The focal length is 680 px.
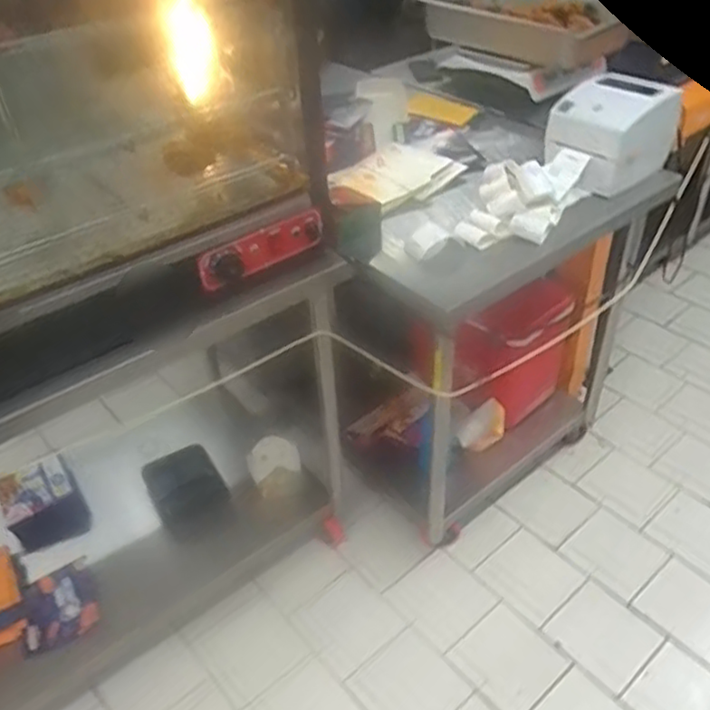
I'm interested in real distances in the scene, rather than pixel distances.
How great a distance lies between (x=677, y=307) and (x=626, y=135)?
141.2cm

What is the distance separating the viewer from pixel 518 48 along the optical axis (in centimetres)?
180.0

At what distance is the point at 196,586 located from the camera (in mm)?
1567

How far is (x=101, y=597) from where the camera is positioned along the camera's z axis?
150.6 centimetres

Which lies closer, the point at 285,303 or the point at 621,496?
the point at 285,303

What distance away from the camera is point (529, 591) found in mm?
1633

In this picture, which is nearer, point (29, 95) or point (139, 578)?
point (29, 95)

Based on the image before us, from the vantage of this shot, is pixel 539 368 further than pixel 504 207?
Yes

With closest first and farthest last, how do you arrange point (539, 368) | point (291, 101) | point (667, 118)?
point (291, 101)
point (667, 118)
point (539, 368)

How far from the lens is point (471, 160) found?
149.6 cm

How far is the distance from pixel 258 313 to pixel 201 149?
28.3 centimetres

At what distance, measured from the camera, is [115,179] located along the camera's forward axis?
1.047 m

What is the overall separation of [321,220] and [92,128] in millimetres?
382

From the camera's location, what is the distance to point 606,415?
6.847 feet

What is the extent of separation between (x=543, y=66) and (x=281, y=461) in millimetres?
1200

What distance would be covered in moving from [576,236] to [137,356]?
0.829m

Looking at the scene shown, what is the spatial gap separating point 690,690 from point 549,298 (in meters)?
0.911

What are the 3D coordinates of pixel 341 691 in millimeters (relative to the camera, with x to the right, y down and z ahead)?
(-29, 734, 1479)

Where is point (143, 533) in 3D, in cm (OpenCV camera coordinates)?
(-50.6, 42.8, 162.2)

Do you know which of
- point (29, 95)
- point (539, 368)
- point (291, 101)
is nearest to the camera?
point (29, 95)

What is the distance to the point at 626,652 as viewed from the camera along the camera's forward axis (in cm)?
150.2

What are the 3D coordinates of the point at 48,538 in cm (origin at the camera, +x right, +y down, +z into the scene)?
(-73.8, 44.1, 163.2)

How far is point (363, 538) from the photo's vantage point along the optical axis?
173.6cm
